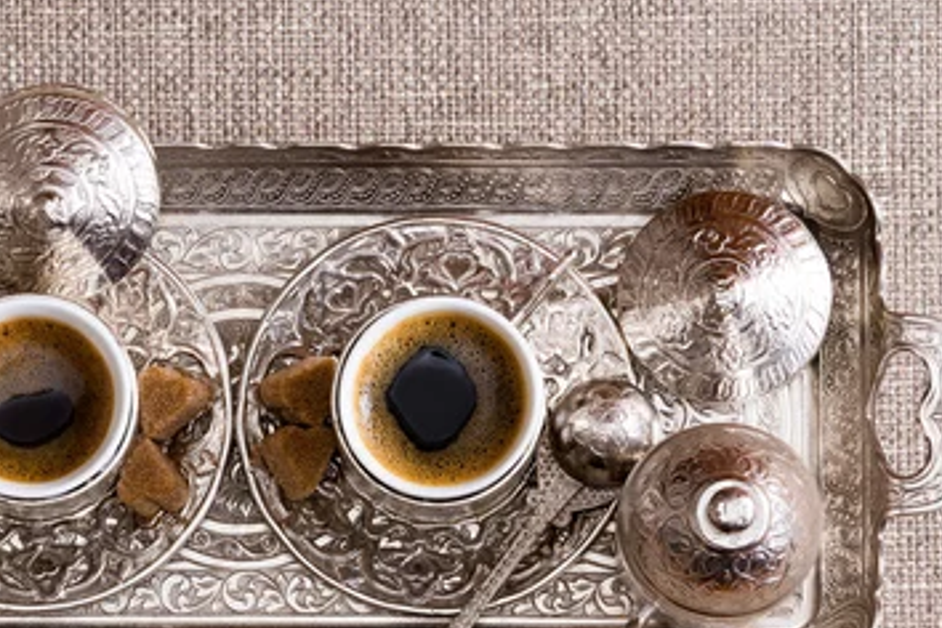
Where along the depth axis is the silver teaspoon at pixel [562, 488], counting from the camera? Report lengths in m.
0.688
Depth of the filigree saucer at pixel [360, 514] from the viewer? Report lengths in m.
0.692
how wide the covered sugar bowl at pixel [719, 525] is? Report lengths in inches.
2.3
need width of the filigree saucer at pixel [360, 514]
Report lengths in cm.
11.7
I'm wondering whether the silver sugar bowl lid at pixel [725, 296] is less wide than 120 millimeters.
Yes.
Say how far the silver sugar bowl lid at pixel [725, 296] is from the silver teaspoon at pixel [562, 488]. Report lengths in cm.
7.3
